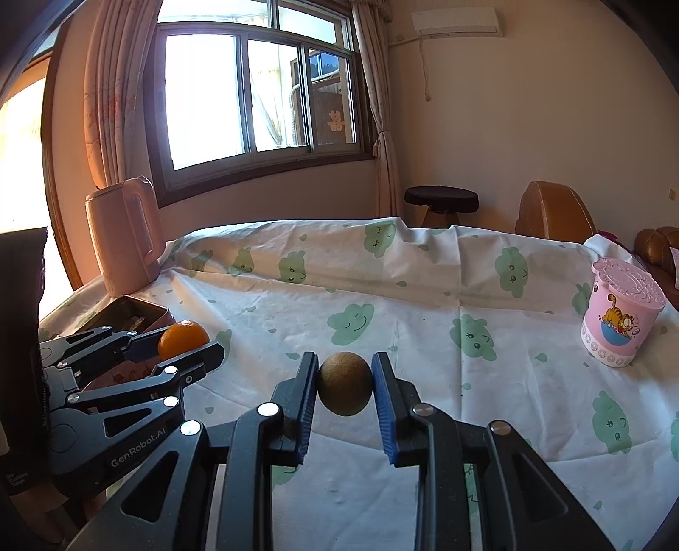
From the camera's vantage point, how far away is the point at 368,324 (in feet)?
0.852

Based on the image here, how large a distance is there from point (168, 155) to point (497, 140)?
7.650 ft

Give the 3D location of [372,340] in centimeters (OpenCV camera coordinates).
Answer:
(2.8, 4.5, 23.8)

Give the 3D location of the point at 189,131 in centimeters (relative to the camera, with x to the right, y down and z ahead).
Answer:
(-79.5, -83.7, 98.9)

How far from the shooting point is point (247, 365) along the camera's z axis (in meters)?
0.221

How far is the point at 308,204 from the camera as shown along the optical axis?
168.6 centimetres

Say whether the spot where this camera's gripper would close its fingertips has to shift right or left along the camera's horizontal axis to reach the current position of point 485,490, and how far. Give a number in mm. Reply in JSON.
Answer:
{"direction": "right", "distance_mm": 40}

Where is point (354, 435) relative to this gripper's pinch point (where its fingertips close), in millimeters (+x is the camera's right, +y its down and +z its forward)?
(7, 60, 27)

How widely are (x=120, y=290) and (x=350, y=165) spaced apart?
189.5 centimetres

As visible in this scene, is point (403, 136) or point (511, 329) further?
point (403, 136)

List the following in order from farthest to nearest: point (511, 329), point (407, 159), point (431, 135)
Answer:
point (407, 159), point (431, 135), point (511, 329)

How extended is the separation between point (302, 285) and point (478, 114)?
90.93 inches

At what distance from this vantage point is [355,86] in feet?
5.668

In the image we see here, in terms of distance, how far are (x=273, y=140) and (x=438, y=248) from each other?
5.160 feet

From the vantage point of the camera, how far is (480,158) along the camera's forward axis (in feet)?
5.903

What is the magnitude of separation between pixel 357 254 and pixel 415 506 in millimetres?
283

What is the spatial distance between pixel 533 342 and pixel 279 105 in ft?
6.060

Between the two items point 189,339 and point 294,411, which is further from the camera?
point 189,339

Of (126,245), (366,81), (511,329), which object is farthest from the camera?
(366,81)

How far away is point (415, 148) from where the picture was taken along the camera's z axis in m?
2.108

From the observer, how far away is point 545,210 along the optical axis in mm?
846

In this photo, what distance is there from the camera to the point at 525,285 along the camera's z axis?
25.0 cm

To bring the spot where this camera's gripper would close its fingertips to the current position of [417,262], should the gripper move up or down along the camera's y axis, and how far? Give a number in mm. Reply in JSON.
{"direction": "up", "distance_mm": 71}

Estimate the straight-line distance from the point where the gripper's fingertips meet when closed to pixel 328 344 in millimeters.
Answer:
113

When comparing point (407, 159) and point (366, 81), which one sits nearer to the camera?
point (366, 81)

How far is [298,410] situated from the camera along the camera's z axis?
0.080 metres

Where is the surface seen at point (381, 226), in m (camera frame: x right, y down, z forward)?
(0.053, -0.090, 0.344)
